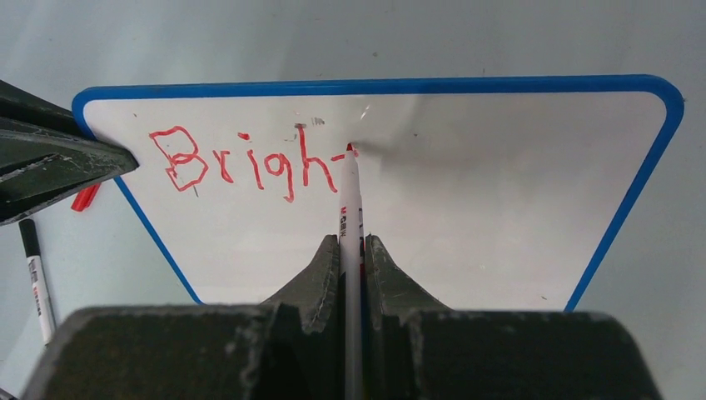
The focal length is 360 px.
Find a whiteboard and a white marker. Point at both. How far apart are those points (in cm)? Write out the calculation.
Whiteboard: pixel (508, 162), depth: about 16.8 cm
White marker: pixel (351, 241), depth: about 12.7 cm
Difference across the image: about 8.0 cm
Depth difference = 16.8 - 12.7 = 4.1 cm
Distance = sqrt(difference across the image^2 + depth difference^2) = sqrt(8.0^2 + 4.1^2) = 9.0 cm
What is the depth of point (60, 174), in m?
0.194
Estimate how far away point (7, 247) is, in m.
0.382
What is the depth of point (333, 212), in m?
0.211
